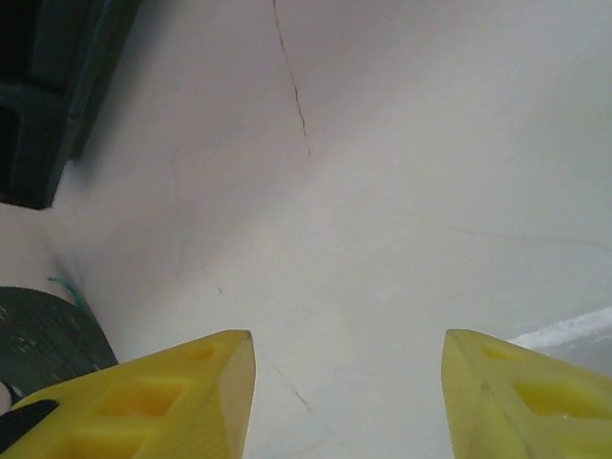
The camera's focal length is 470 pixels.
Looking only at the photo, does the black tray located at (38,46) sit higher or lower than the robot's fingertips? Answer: In the photo, the black tray located at (38,46) appears higher than the robot's fingertips.
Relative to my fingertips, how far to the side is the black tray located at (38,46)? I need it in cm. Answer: Roughly 13.7 centimeters left for the black tray located at (38,46).
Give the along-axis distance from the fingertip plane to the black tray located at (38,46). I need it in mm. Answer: Close to 139 millimeters.
